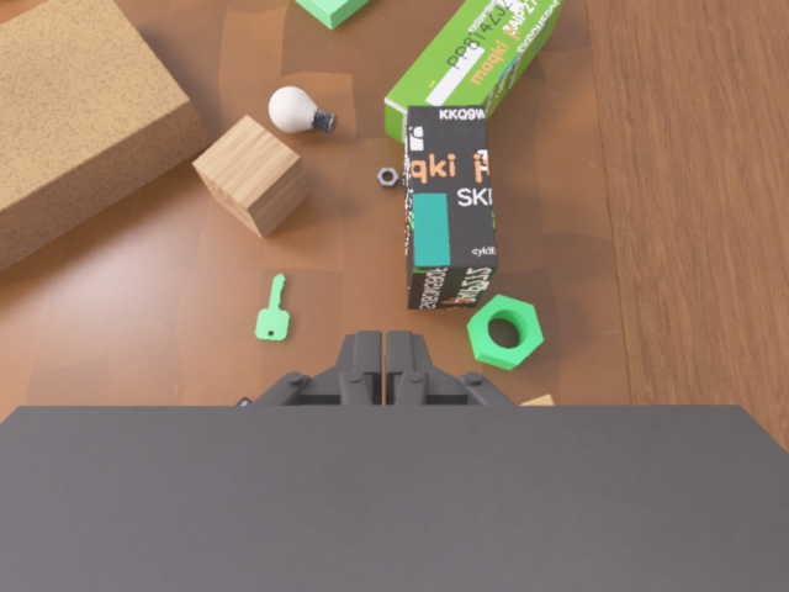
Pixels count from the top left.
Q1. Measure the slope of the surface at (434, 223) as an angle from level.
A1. 0 deg

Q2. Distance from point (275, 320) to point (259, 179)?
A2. 8.7 centimeters

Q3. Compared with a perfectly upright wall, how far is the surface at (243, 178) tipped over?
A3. 90 deg

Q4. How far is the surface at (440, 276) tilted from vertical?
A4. 0 deg

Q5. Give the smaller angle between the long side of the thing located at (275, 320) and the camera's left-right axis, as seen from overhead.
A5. 85 deg

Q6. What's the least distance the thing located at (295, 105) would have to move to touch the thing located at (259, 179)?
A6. 1.9 centimeters

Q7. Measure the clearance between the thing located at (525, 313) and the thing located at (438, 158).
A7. 0.5 centimeters

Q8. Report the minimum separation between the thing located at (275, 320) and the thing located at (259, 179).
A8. 2.9 centimeters

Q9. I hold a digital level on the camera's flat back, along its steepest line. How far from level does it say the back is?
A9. 17 deg

